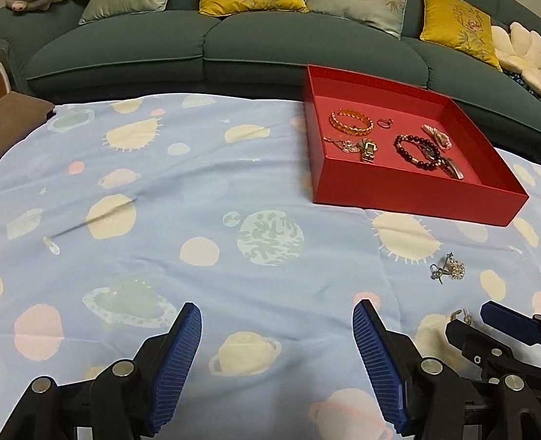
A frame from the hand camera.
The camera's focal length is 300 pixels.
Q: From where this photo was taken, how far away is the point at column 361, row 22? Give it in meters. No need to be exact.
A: 0.98 m.
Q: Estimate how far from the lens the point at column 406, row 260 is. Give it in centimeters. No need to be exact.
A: 22 cm.
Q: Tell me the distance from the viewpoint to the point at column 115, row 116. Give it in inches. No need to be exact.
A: 13 in.
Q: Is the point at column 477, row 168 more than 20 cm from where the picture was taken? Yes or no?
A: Yes.
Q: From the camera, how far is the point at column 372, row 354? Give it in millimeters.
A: 91 mm.
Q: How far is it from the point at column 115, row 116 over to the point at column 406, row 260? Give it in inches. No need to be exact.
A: 15 in.
